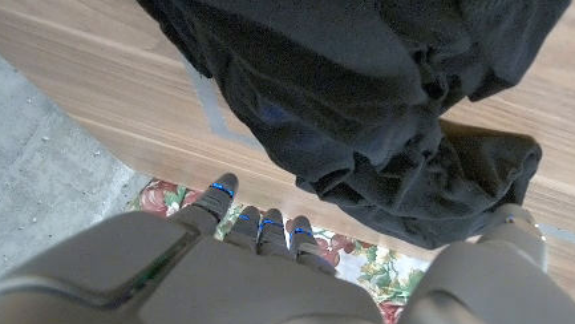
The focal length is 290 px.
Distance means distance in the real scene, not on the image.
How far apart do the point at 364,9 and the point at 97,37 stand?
0.254 m

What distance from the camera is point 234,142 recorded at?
338mm

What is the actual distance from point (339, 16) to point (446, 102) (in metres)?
0.135

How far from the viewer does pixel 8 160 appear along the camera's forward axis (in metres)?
0.382

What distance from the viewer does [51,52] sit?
0.300 metres

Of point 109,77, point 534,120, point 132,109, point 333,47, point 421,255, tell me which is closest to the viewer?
point 333,47

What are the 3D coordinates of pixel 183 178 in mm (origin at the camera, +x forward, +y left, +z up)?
(519, 167, -27)

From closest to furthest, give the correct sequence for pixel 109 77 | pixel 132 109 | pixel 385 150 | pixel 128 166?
pixel 385 150 → pixel 109 77 → pixel 132 109 → pixel 128 166

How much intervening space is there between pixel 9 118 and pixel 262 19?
42.1 cm

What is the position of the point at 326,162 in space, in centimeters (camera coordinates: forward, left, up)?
(16.8, -2.3, -0.1)

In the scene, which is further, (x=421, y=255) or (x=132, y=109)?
(x=421, y=255)

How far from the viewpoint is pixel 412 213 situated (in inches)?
7.09

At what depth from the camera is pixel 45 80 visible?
35.3 cm

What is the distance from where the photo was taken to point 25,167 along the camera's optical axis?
0.403 m

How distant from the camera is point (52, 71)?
0.329 m

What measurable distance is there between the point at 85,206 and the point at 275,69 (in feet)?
1.733

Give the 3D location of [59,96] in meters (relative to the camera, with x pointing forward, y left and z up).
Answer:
(0.380, 0.254, 0.067)

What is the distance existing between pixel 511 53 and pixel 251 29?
10.5cm

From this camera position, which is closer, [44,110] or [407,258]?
[44,110]

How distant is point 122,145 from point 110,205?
0.149 metres

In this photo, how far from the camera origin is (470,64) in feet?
0.440

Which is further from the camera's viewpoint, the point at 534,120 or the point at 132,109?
the point at 132,109

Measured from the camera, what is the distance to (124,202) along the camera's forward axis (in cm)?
56.6
